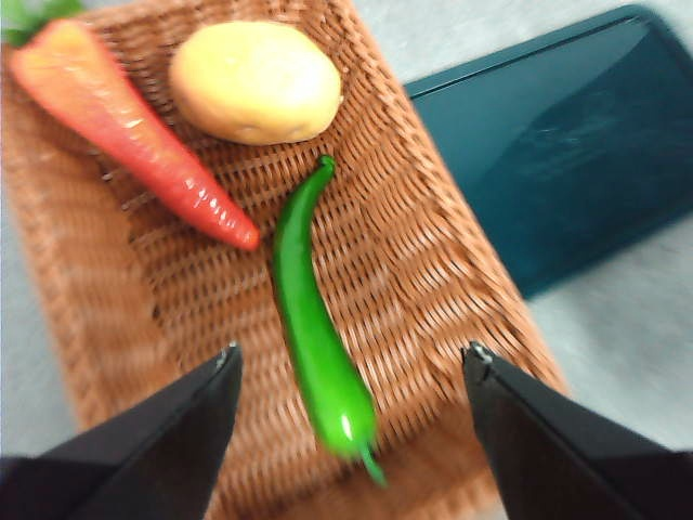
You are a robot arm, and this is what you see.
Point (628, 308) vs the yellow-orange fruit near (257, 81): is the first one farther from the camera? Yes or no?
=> Yes.
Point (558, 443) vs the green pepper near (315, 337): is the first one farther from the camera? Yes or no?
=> No.
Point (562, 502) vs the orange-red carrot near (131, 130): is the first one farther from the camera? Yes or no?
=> No.
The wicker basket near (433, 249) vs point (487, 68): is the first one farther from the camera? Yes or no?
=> No.
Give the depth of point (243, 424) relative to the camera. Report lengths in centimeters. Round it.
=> It's about 25 centimeters away.
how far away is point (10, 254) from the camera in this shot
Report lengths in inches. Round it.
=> 11 inches, roughly.
